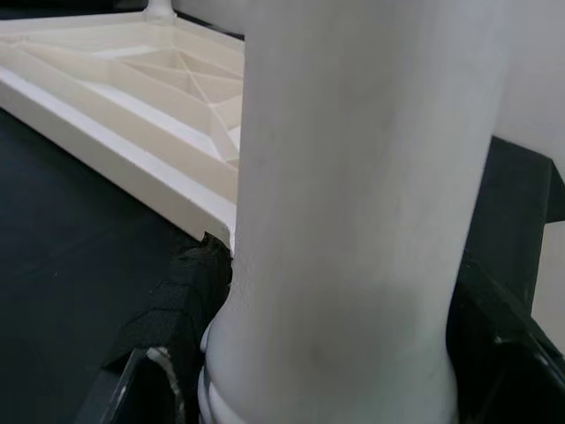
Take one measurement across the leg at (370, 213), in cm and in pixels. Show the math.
Actual span ~ 4.0 cm
Edge pixels: (238, 196), (469, 227)
Span in the image = sqrt((469 - 238)**2 + (227 - 196)**2) = 233 px
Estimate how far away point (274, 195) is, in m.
0.06
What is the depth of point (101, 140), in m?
0.27
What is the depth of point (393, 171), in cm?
5.7
